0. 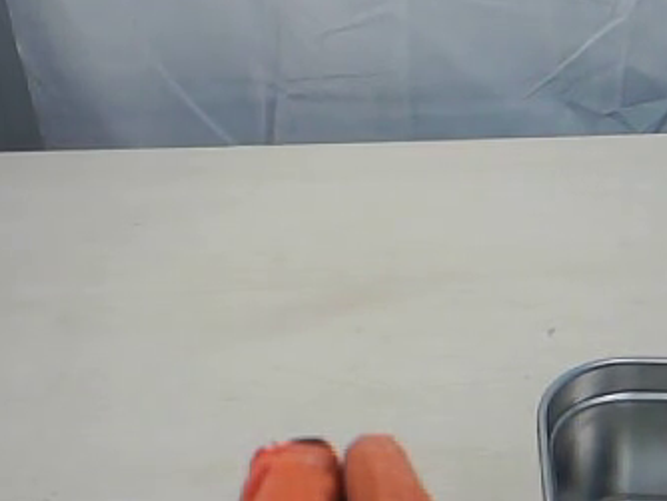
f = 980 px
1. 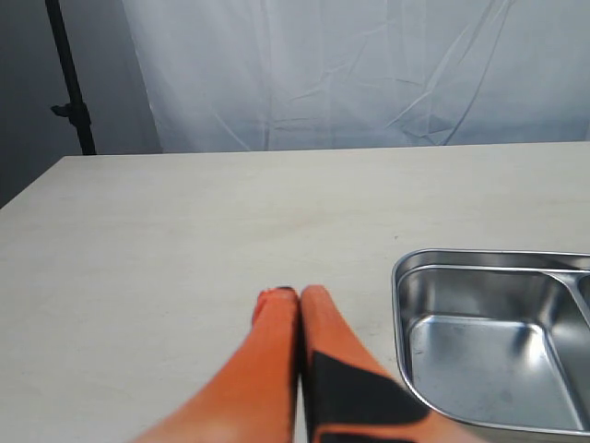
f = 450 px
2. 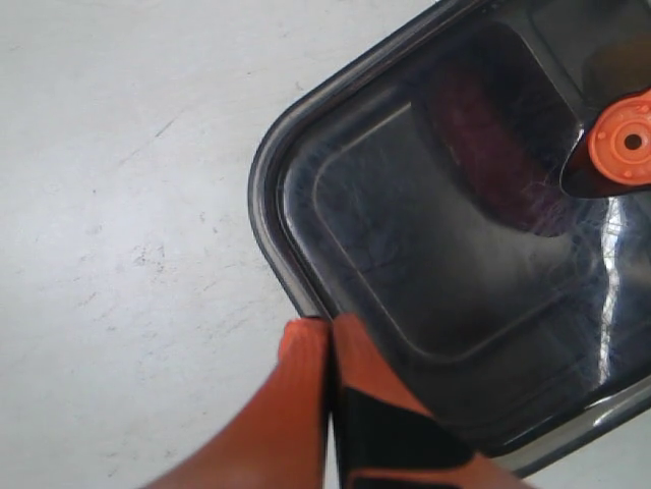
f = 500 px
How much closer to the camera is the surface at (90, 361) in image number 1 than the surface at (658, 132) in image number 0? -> 375 millimetres.
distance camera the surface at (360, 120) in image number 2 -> 242 millimetres.
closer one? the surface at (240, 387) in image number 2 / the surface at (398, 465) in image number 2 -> The surface at (398, 465) in image number 2.
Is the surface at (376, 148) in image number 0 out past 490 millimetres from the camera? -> Yes.
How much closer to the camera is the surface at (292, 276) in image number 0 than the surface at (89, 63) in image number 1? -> 187 millimetres.
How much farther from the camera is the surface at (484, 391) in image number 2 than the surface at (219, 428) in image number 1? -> 183 millimetres.
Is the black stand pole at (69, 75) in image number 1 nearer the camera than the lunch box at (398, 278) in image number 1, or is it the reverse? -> The lunch box.
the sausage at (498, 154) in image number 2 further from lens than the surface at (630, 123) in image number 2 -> Yes.
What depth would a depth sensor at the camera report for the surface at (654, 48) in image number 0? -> 711 millimetres.
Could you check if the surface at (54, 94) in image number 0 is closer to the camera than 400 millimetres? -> No.
